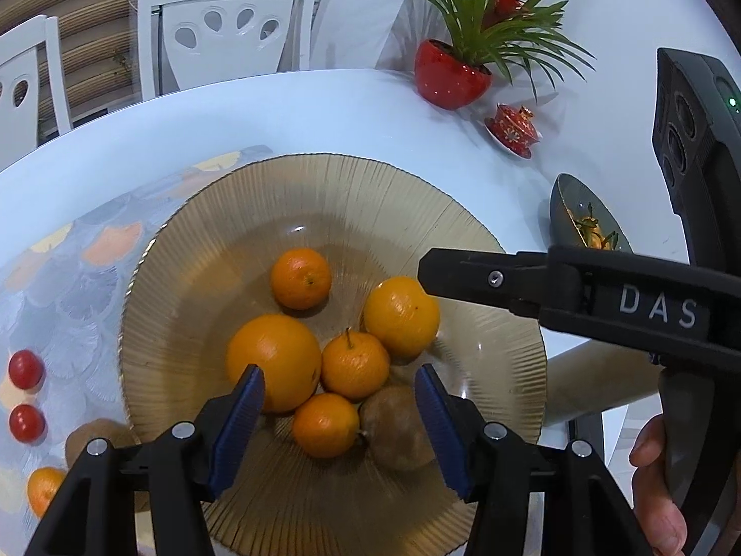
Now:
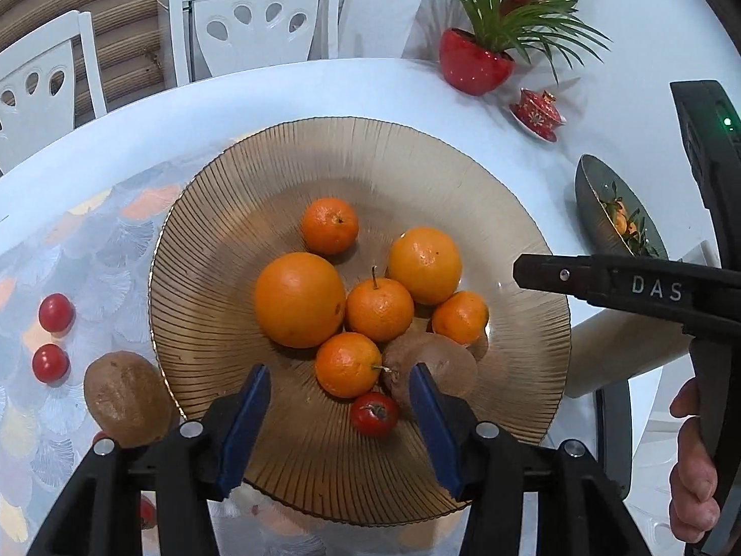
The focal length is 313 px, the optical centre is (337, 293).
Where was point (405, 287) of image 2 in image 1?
[380, 342]
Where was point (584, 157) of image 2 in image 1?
[560, 176]
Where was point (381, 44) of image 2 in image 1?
[355, 55]
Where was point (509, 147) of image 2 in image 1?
[483, 166]
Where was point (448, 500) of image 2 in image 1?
[428, 548]
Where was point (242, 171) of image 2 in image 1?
[208, 220]
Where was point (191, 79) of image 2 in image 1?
[158, 89]
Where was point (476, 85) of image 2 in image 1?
[451, 99]
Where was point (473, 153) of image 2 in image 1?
[447, 175]
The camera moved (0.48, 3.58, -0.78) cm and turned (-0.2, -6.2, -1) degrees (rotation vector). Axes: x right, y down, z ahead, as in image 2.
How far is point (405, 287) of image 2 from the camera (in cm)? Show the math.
In image 1: (380, 342)
Lens distortion: small
With the camera's turn undone = (380, 342) rotated by (0.2, 6.2, 1) degrees = (414, 343)
Parallax in y = 343 − 287 = 56 px
Pixels from centre = 343 − 293 = 50 px
Depth = (focal length × move down − pixels from centre × move ahead) ÷ parallax = (313 × 3.58 − 50 × (-0.78)) ÷ 56 = (1120.54 − (-39)) ÷ 56 = 1159.54 ÷ 56 = 20.7 cm
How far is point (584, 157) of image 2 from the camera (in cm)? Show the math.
In image 1: (560, 176)
Lens distortion: too large to triangulate
Depth ≈ 34.6 cm
